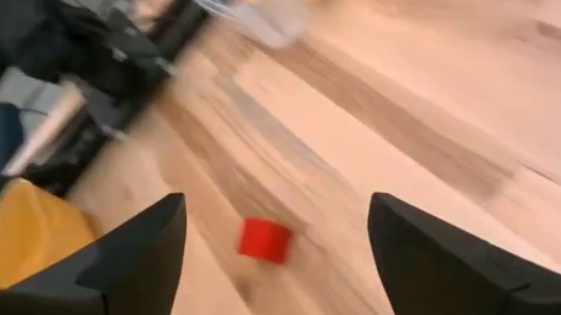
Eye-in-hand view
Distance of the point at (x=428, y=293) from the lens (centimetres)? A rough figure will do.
Roughly 8cm from the viewpoint.
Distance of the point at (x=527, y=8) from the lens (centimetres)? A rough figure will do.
Roughly 31cm from the viewpoint.
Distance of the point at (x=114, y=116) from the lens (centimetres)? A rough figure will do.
Roughly 49cm from the viewpoint.
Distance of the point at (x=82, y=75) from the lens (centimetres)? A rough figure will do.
Roughly 44cm from the viewpoint.
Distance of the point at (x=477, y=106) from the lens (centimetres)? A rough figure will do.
Roughly 30cm from the viewpoint.
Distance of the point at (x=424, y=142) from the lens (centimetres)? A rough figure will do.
Roughly 31cm from the viewpoint.
